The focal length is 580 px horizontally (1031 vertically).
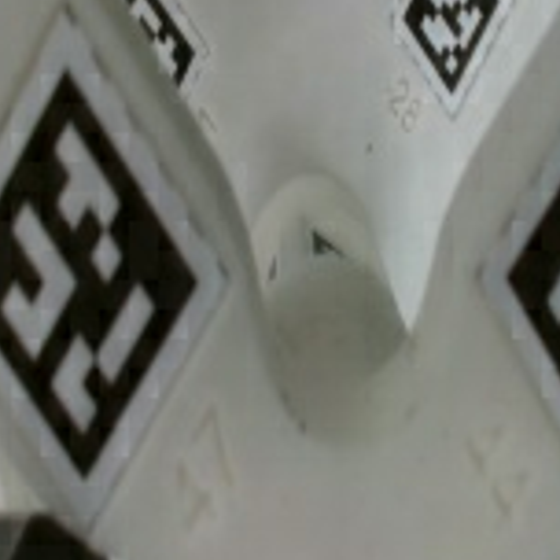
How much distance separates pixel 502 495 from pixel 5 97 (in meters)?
0.057

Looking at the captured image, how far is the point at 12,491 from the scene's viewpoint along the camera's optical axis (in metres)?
0.182

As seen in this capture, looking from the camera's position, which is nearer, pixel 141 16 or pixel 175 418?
pixel 175 418

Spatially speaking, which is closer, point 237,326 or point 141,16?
point 237,326

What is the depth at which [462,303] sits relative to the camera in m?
0.060

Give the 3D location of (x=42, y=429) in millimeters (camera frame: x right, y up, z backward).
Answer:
(-25, -9, -64)

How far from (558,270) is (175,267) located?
0.039m

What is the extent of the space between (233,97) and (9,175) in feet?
0.388

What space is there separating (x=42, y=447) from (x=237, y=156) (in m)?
0.117

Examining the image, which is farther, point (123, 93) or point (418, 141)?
point (418, 141)

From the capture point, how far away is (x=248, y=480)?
65mm

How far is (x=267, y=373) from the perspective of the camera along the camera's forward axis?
2.51 inches

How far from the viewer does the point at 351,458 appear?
6.4 centimetres

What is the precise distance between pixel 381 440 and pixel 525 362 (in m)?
0.016

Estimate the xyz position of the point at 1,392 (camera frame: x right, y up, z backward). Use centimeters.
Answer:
(-2.9, -0.7, -6.4)

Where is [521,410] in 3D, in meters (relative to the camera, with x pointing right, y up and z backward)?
(0.026, -0.008, -0.061)

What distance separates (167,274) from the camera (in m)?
0.061

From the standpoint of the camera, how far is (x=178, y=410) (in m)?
0.064

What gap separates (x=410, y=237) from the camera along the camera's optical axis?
0.593 feet

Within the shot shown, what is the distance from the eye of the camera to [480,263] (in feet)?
0.194
